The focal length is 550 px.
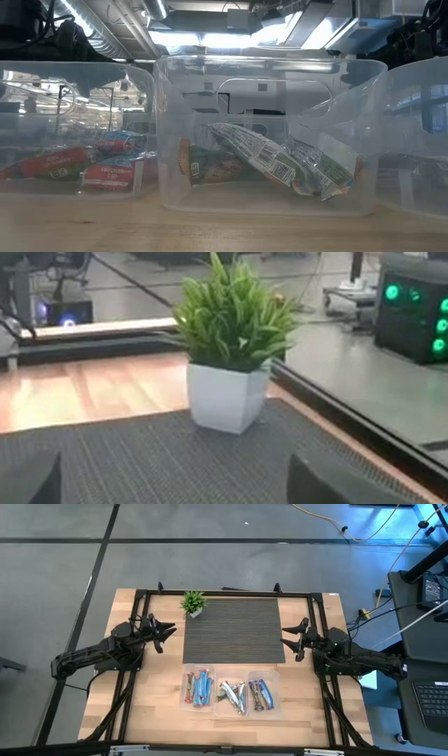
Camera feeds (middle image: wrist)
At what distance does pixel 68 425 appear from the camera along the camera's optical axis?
21.61 inches

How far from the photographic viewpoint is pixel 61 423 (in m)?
0.553

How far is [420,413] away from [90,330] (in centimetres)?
222.8

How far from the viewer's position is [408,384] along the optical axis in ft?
10.192

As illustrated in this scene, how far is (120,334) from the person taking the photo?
2.722 feet

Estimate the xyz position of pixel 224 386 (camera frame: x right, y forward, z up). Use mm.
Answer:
(-2, 535, -8)

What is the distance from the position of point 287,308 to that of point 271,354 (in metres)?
0.051

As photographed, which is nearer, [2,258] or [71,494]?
[71,494]

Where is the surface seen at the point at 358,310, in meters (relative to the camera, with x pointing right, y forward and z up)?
(0.967, 4.266, 0.495)

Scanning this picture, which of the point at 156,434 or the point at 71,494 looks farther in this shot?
the point at 156,434

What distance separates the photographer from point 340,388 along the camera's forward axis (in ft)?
9.955

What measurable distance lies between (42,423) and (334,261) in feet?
15.076

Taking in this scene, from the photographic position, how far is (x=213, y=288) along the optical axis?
0.519 m

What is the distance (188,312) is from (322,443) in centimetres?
17.6

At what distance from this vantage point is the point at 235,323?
517 millimetres

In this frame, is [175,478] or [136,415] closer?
[175,478]

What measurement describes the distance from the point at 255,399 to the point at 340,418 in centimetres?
9.1

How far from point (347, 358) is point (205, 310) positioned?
3.099m

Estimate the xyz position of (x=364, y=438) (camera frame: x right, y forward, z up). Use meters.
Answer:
(0.129, 0.546, -0.058)

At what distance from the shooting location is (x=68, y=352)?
75.6cm

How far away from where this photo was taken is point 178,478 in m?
0.465
